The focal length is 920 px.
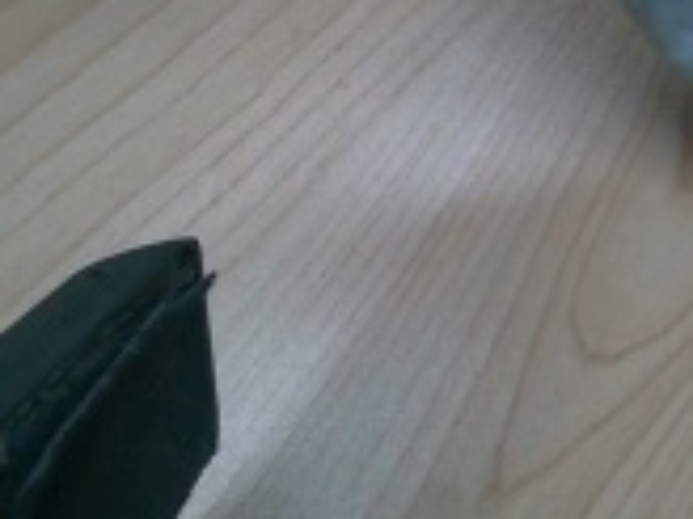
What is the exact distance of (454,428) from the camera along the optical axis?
0.147 metres

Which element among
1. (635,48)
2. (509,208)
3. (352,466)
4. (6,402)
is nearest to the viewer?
(6,402)

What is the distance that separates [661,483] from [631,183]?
0.057m

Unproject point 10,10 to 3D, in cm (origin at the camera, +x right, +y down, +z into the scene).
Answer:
(-6.0, -4.5, 17.6)

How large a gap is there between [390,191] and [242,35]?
0.141 ft

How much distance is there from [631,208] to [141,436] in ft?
0.367

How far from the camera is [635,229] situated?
0.165 meters

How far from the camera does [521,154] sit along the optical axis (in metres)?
0.171

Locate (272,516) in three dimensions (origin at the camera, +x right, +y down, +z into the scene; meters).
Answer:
(-0.010, 0.038, 0.139)

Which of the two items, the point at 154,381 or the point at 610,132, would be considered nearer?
the point at 154,381

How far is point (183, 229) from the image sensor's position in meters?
0.159

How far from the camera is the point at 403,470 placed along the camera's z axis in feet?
0.470

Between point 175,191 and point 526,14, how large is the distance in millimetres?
81

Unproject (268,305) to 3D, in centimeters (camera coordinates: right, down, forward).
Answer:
(-1.2, 0.7, 15.4)

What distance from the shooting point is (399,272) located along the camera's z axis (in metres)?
0.158

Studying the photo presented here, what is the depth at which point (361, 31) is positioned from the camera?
18.1 cm

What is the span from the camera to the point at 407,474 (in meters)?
0.143

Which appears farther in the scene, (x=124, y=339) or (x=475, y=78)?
(x=475, y=78)

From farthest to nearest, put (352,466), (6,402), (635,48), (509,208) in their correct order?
(635,48), (509,208), (352,466), (6,402)

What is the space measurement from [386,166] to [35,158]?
0.193 ft

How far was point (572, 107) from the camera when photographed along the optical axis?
0.177 m

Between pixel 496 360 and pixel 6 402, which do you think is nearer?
pixel 6 402

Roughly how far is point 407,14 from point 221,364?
81 mm
